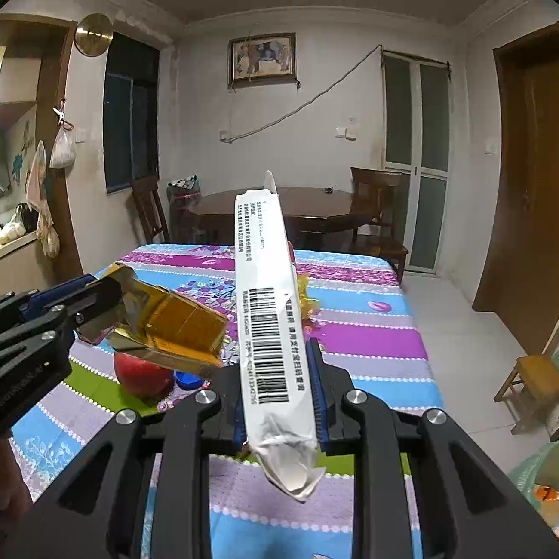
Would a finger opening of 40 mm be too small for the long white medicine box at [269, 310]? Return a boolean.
false

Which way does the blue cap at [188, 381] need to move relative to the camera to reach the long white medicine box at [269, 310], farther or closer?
closer

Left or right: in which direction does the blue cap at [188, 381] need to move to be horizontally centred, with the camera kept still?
right

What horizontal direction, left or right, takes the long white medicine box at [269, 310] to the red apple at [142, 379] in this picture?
left

